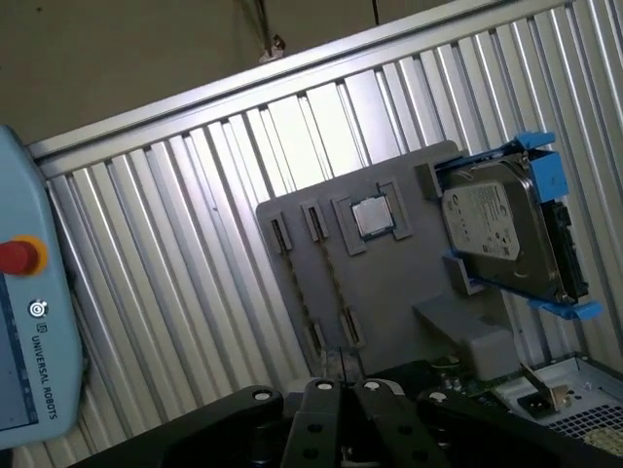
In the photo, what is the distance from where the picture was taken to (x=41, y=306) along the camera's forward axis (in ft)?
1.133

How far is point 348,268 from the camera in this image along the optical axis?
1.234 feet

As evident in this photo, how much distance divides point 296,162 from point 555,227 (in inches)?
8.96

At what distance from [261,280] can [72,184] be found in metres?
0.208

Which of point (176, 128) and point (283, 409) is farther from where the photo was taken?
point (176, 128)

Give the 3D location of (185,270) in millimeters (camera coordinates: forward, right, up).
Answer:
(379, -125, -32)

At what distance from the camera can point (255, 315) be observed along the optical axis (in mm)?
385

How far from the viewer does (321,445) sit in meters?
0.083

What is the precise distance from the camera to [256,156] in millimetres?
374

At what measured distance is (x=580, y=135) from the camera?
1.259 feet

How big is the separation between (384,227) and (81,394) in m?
0.346

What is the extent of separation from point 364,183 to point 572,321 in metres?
0.263

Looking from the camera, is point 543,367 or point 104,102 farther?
point 104,102

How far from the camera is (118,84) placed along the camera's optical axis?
1.101m

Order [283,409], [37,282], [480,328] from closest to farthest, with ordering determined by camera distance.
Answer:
[283,409], [480,328], [37,282]

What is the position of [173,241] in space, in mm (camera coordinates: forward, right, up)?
(377, -136, -3)

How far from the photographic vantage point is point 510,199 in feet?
0.826

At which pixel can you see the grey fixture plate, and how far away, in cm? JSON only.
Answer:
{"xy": [389, 292], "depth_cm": 38.0}

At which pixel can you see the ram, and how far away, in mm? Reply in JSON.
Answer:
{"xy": [331, 283], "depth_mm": 377}
